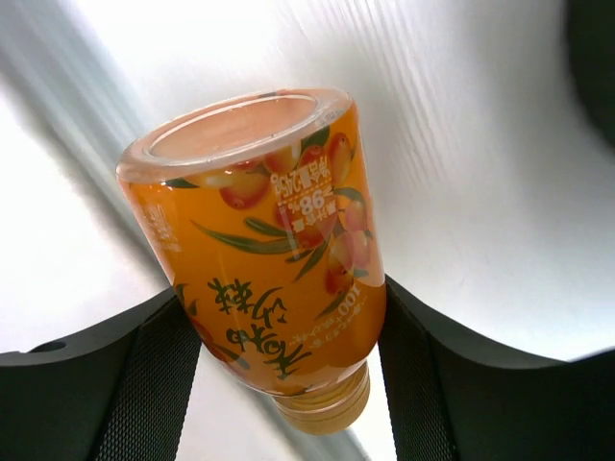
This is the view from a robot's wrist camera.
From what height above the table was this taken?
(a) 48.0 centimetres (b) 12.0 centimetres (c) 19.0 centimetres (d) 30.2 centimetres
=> c
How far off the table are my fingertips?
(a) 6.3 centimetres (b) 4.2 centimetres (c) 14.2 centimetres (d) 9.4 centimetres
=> a
